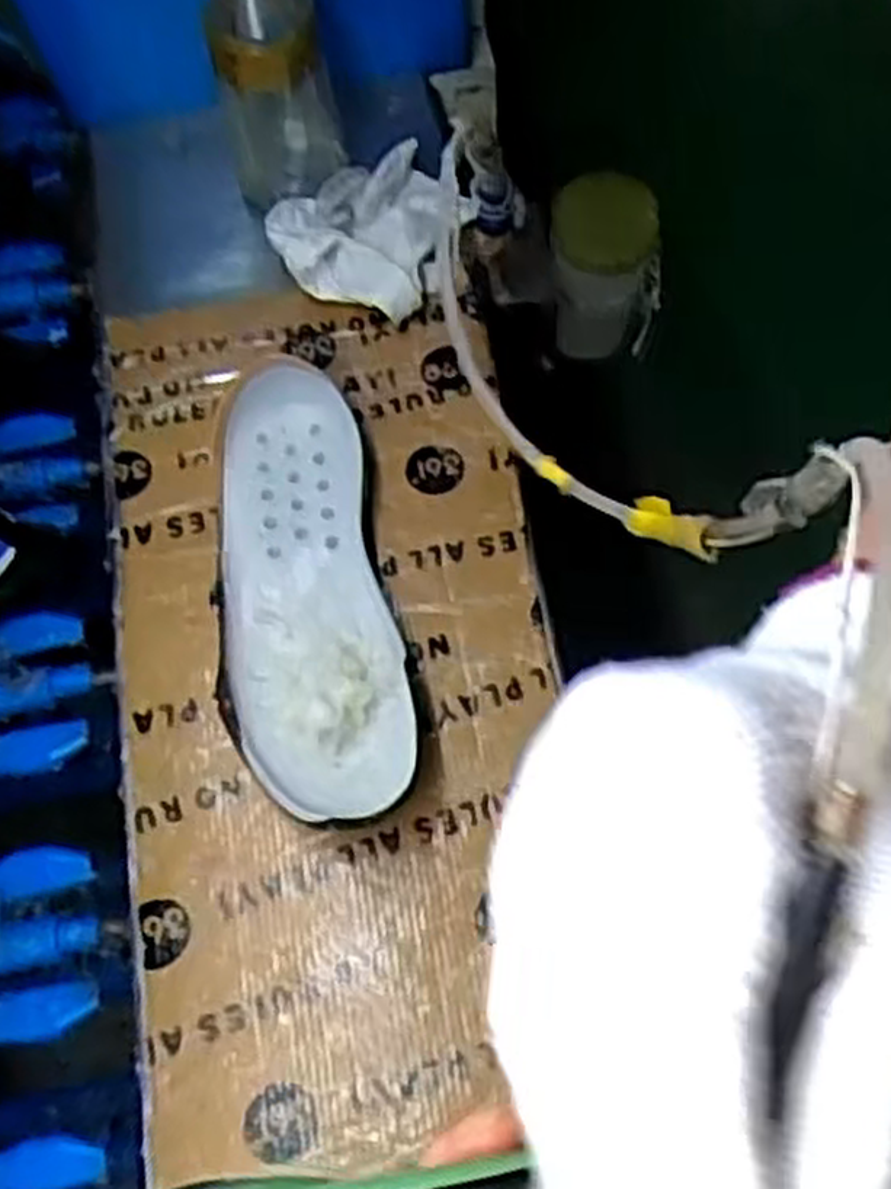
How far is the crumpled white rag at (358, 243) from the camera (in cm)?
71.2
